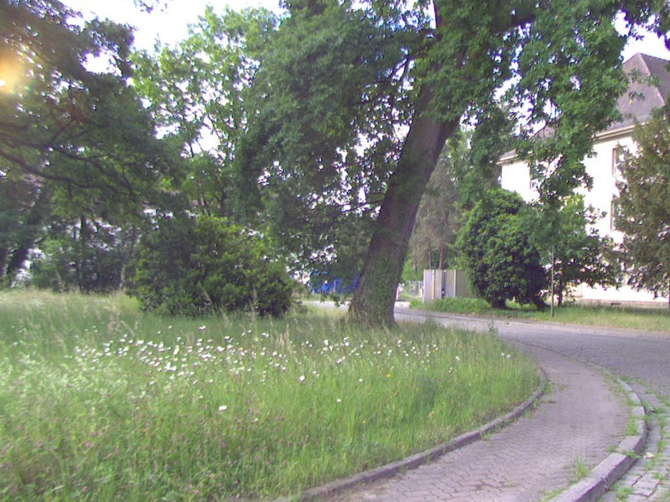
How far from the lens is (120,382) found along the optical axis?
5.39 metres

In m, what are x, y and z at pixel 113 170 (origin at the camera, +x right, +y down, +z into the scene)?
(-7.60, -2.62, 23.04)

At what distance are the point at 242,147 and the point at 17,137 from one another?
11.1m

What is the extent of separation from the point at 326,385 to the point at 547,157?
6060mm

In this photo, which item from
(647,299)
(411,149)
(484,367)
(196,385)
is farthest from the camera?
(647,299)

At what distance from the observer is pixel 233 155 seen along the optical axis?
48.4ft

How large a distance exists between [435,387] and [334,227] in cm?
1345

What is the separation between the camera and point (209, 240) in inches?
900

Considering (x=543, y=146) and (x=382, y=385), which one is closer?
(x=382, y=385)

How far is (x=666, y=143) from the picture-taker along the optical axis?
30.9m

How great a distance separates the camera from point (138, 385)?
5.63 m

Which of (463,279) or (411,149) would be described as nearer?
(411,149)

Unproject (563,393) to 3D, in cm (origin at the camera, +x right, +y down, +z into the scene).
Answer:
(325, 196, 918)

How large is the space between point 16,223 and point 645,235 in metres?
36.5

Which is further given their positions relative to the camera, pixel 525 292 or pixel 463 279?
pixel 463 279

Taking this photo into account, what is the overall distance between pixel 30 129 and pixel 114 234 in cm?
2035

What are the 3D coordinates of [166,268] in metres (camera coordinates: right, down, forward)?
(-5.67, 0.61, 22.38)

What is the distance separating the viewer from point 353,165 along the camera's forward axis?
18.9 m

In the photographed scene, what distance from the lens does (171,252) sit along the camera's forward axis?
22636mm

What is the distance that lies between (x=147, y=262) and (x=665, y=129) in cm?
2415

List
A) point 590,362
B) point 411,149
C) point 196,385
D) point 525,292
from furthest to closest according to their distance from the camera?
1. point 525,292
2. point 411,149
3. point 590,362
4. point 196,385

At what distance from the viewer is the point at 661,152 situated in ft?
103

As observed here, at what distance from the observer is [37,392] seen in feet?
16.7
